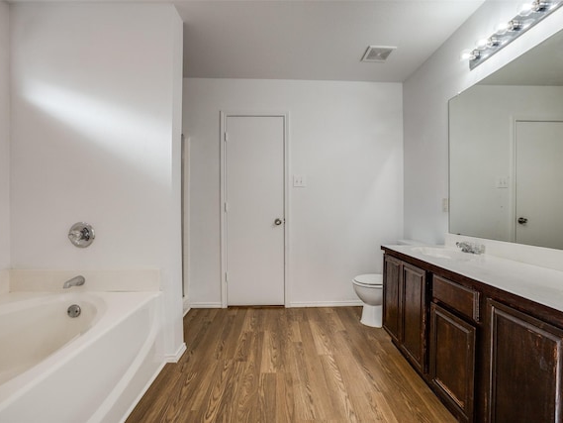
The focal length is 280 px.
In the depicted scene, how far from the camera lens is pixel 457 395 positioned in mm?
1305

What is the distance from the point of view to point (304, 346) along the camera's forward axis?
2.11 meters

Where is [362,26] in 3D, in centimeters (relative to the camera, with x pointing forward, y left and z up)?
(205, -61, 138)

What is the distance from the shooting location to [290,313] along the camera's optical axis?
278 cm

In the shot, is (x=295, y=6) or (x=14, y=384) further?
(x=295, y=6)

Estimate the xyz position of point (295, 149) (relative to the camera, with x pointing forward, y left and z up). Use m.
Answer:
(2.94, -0.15, 0.67)

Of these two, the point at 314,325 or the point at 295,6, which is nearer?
the point at 295,6

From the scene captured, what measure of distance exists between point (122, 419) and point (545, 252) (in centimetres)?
228

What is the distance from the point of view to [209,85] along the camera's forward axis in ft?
9.54

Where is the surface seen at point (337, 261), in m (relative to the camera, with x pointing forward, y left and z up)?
(2.97, -0.61, -0.53)

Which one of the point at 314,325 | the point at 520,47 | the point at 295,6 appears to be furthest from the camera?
the point at 314,325

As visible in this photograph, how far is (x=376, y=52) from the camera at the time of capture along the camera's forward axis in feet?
7.79

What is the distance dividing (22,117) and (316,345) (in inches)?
103

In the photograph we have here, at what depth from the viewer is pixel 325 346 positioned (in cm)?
211

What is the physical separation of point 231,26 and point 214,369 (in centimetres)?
243

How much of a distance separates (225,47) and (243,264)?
2.04 m

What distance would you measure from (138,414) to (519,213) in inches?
91.4

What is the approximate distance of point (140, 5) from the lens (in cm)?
186

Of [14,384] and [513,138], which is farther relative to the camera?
[513,138]

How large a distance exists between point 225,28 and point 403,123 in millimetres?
2012

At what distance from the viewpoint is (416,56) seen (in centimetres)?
245

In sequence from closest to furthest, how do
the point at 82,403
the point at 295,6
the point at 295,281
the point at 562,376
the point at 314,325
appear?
the point at 562,376, the point at 82,403, the point at 295,6, the point at 314,325, the point at 295,281

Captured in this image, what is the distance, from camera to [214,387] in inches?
64.2
